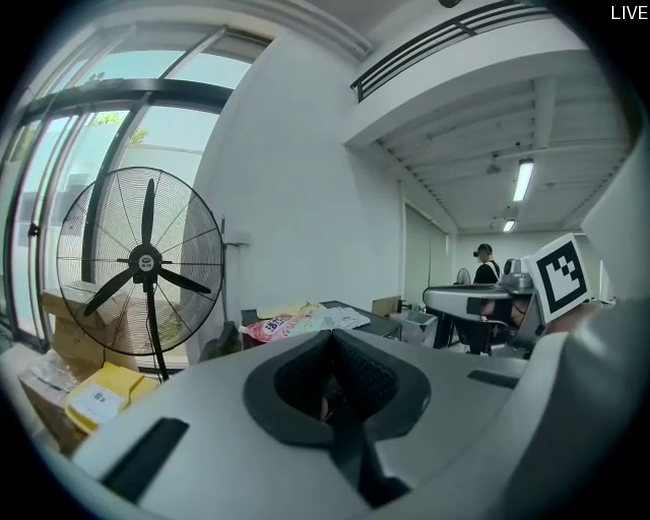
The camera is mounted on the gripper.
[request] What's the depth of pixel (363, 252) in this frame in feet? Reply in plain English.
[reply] That's 5.1 ft.
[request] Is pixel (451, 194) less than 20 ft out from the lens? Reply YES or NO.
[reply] YES
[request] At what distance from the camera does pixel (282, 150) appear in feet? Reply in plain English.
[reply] Pixel (282, 150) sits about 3.4 ft away.
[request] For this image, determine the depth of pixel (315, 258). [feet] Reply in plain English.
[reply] I'd say 4.0 ft.
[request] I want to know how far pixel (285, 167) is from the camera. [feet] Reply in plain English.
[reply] Its depth is about 3.4 ft.
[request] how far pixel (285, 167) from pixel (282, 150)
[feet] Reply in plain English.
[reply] Straight line: 0.5 ft.
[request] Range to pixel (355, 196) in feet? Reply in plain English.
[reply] Around 4.9 ft.
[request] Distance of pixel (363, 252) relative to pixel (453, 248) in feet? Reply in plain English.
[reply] 16.9 ft or so.
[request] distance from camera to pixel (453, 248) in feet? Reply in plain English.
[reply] 15.0 ft or so.
